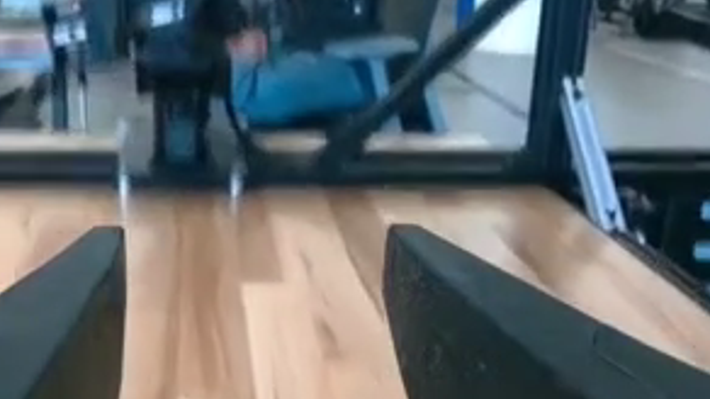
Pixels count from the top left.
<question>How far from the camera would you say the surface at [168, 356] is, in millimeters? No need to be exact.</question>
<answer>473 millimeters.</answer>
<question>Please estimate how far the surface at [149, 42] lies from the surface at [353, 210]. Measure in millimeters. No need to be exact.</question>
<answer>245 millimeters.</answer>
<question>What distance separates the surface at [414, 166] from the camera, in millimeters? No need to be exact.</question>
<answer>807 millimeters.</answer>
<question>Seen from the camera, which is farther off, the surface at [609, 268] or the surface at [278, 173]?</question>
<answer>The surface at [278, 173].</answer>
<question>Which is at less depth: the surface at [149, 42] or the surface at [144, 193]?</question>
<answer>The surface at [149, 42].</answer>
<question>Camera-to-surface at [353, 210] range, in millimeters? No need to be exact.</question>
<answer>734 millimeters.</answer>
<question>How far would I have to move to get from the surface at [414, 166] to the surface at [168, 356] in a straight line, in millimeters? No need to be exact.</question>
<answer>395 millimeters.</answer>
